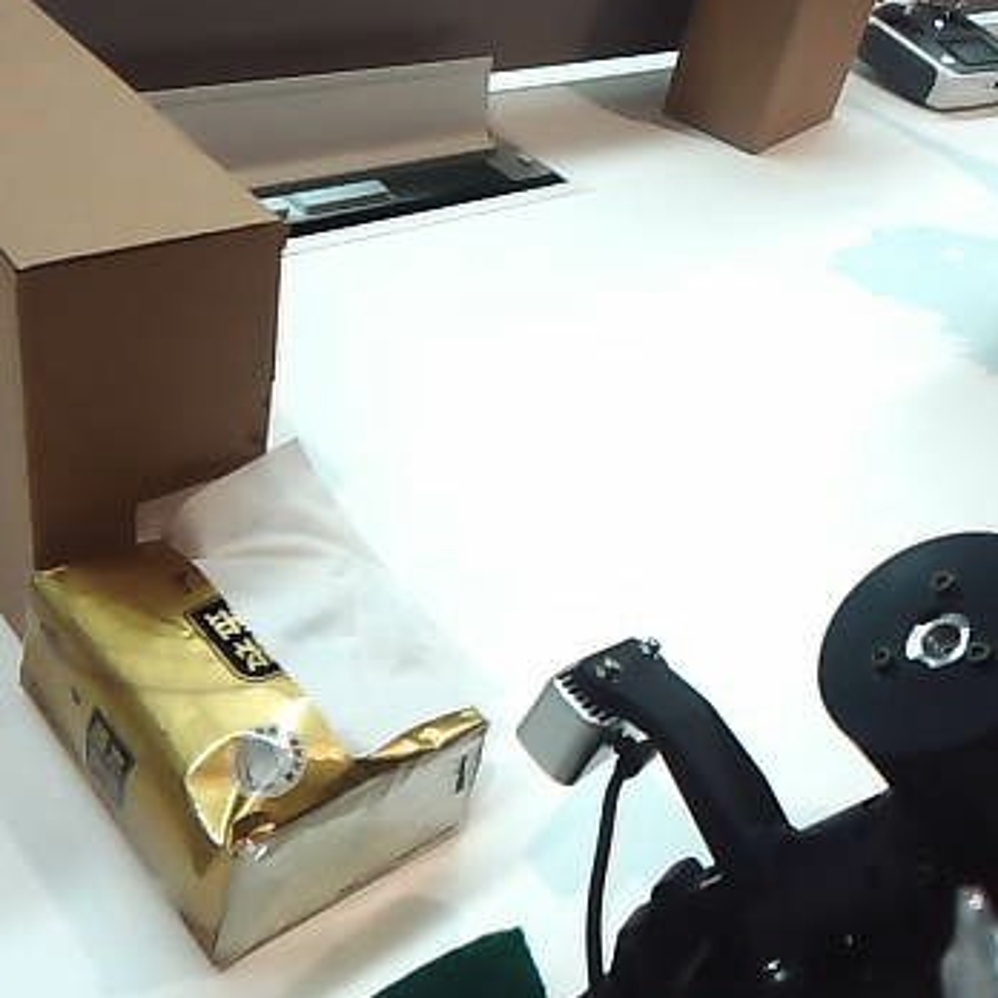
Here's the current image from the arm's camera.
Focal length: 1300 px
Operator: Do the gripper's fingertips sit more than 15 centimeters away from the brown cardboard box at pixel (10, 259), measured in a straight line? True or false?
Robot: True
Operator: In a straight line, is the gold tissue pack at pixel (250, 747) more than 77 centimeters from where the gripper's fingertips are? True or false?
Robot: False
